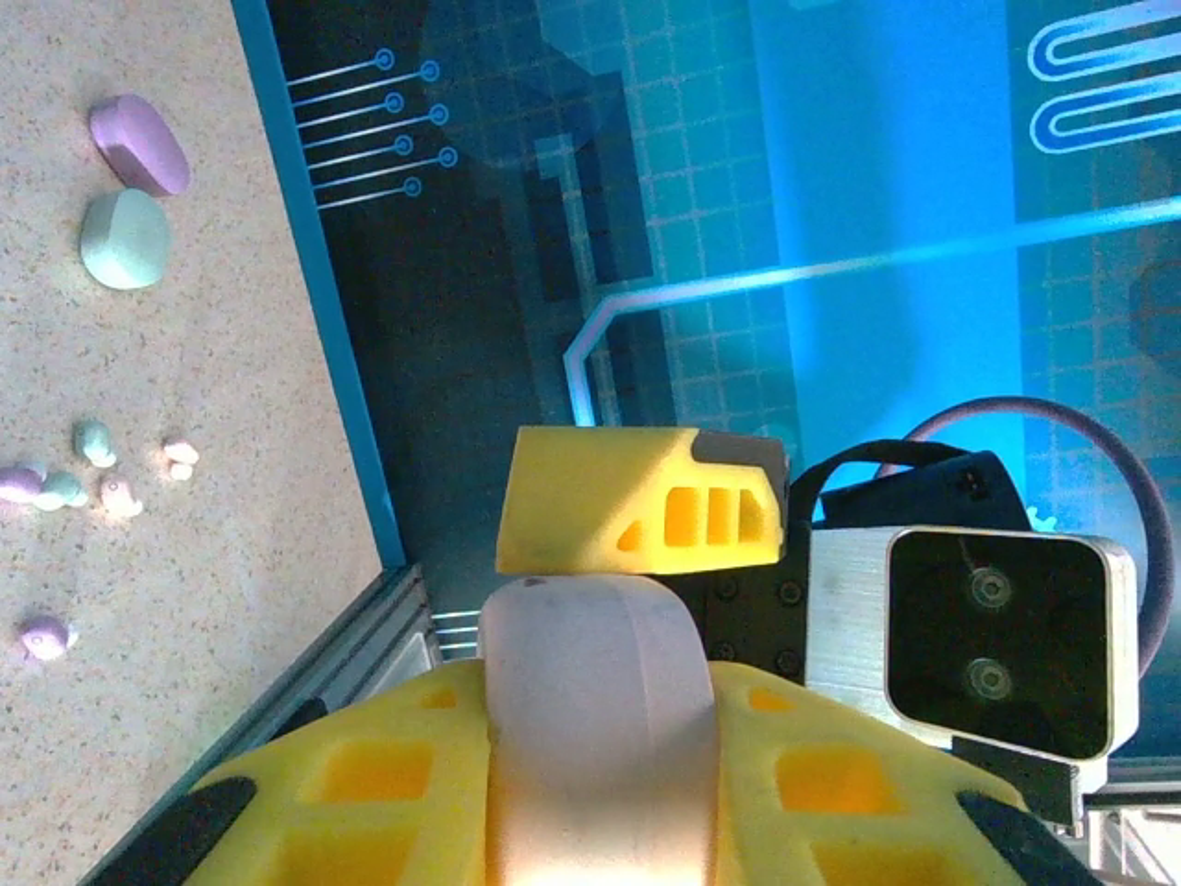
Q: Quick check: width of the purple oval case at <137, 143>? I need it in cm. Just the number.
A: 4.1
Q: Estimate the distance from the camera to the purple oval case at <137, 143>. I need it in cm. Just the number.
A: 42.0
